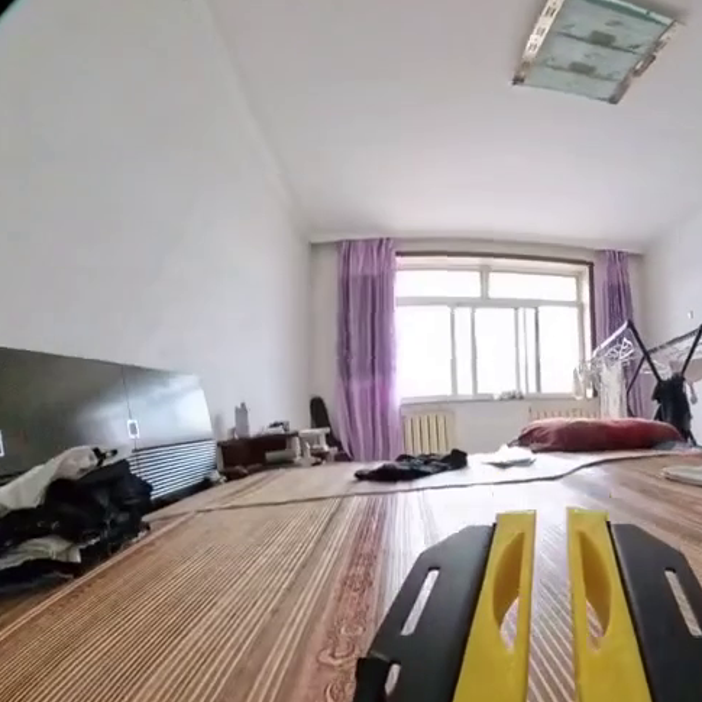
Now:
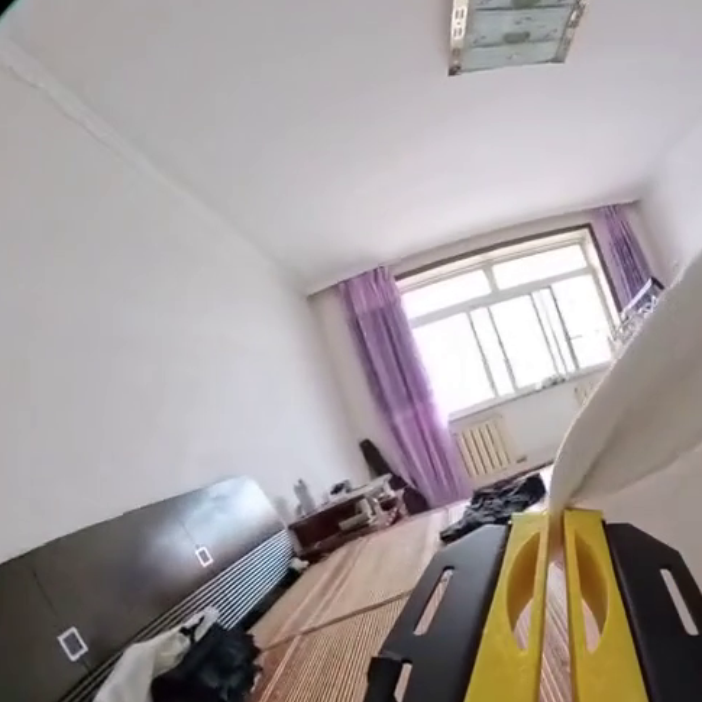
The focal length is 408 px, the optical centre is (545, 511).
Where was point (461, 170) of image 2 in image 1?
[490, 172]
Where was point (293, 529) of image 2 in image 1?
[221, 446]
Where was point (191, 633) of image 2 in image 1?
[102, 457]
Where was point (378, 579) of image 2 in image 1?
[285, 493]
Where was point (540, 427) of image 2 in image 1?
[486, 433]
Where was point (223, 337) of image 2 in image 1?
[222, 247]
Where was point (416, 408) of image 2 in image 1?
[374, 381]
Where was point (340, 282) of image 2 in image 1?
[345, 241]
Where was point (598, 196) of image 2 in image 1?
[608, 239]
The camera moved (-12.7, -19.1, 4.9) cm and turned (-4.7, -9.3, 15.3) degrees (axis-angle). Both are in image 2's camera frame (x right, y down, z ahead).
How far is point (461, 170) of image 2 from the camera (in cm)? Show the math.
Same point in image 1: (490, 172)
Lens distortion: too large to triangulate
Estimated depth ≈ 258.7 cm
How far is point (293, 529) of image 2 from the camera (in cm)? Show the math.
Same point in image 1: (221, 446)
Lens distortion: too large to triangulate
Estimated depth ≈ 233.9 cm
